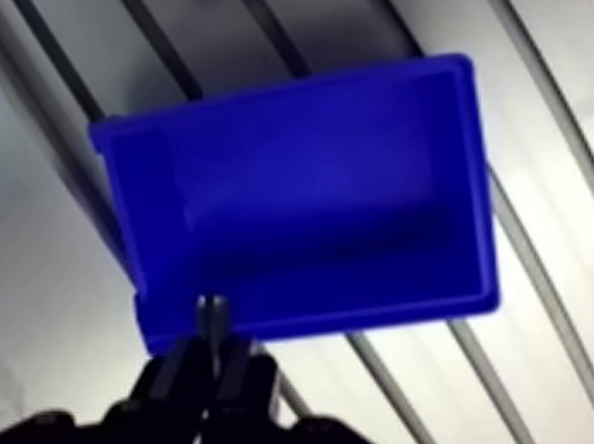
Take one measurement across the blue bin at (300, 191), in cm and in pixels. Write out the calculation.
Actual size ≈ 10.0 cm
Edge pixels: (279, 86), (314, 333)
Size in pixels = √((314 − 279)² + (333 − 86)²) = 249 px
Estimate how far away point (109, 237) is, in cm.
32.6
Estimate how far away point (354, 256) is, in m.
0.32
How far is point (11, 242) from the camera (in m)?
0.33
